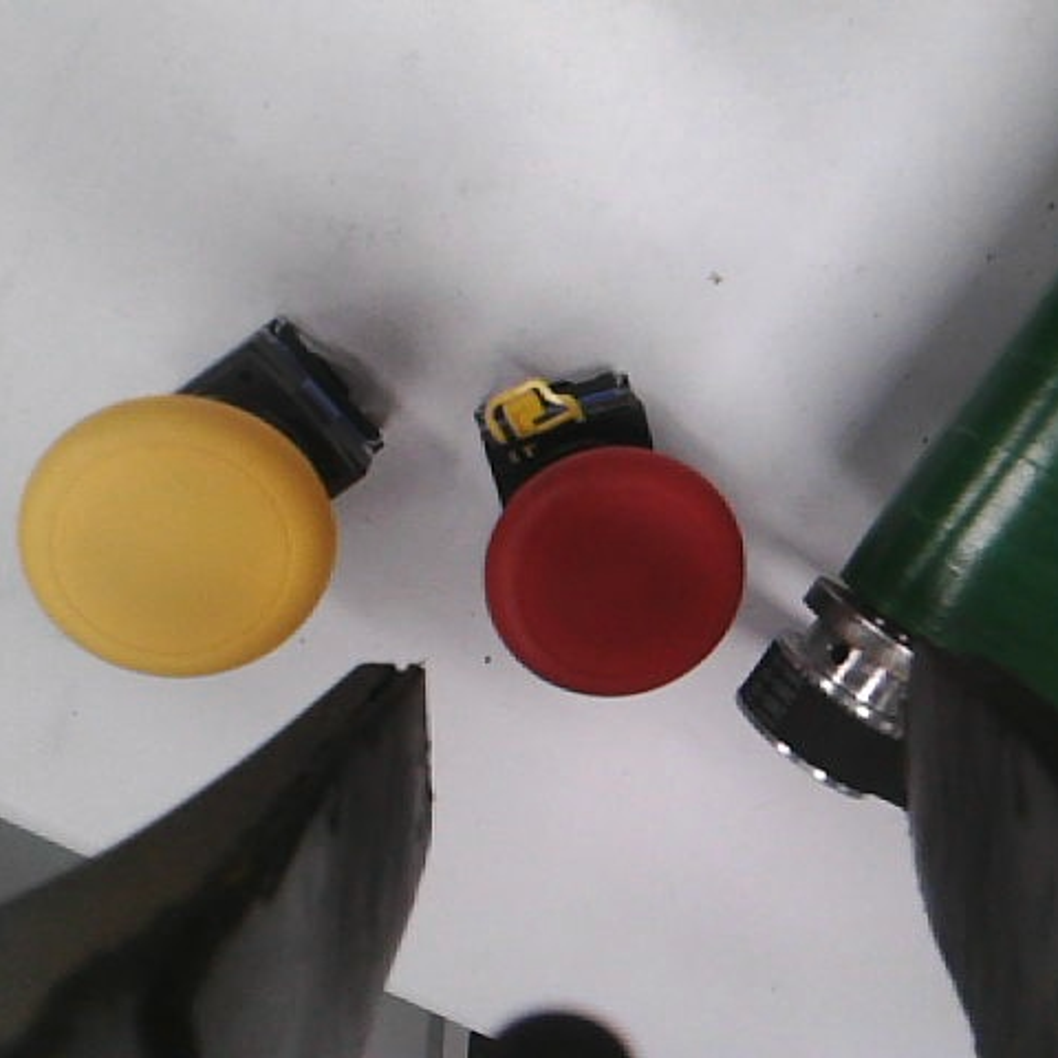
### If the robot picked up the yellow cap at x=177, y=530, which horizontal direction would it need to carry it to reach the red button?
right

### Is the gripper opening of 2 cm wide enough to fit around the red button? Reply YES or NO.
NO

